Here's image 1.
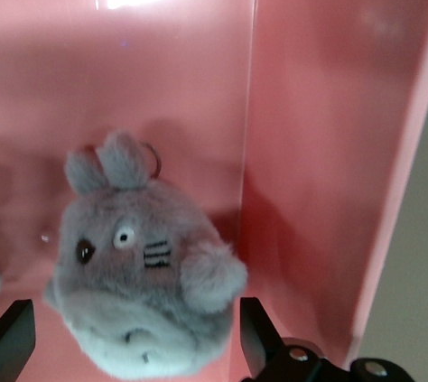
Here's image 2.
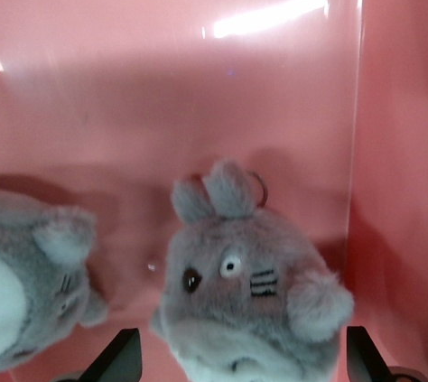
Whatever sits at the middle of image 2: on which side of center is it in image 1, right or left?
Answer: left
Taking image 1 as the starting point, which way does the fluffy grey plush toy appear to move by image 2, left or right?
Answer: right
